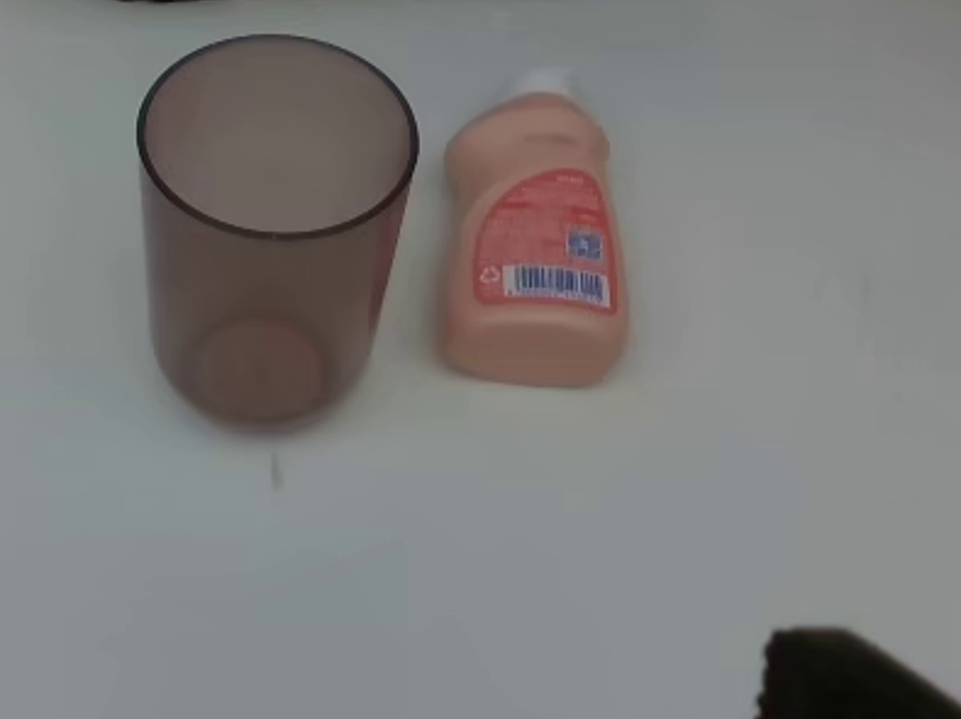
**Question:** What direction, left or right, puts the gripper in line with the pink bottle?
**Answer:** Should be right.

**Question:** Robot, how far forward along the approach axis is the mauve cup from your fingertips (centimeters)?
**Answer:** About 26.2 centimeters.

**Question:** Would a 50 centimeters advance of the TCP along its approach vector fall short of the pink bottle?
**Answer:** no

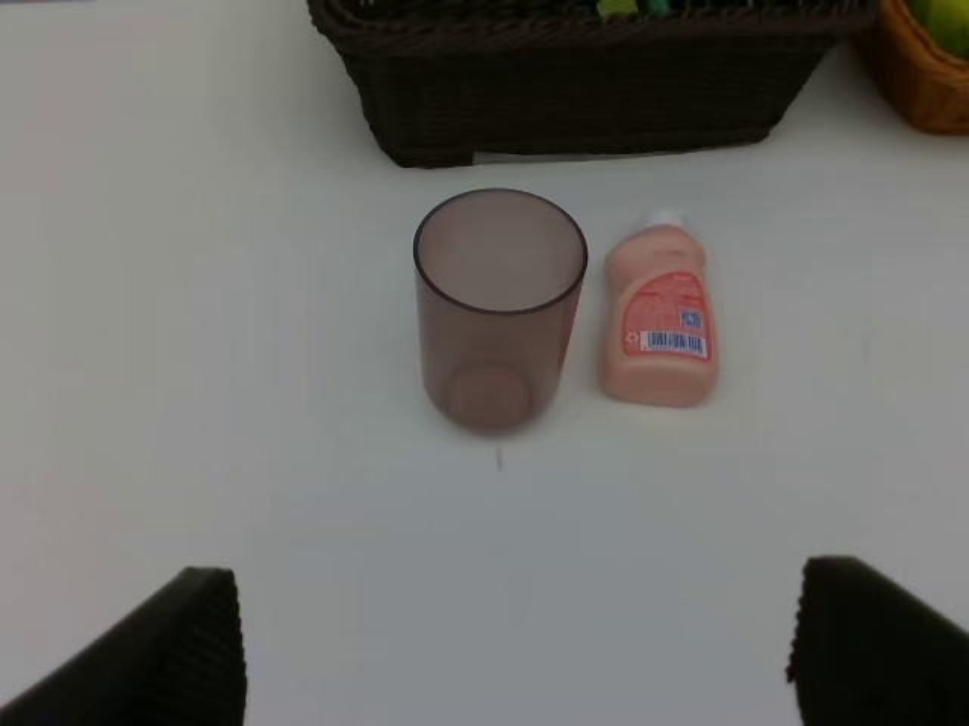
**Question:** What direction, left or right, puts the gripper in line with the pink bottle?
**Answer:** Should be right.

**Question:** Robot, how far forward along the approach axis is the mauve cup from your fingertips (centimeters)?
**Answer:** About 26.2 centimeters.

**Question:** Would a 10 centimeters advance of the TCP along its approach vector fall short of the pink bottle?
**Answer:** yes

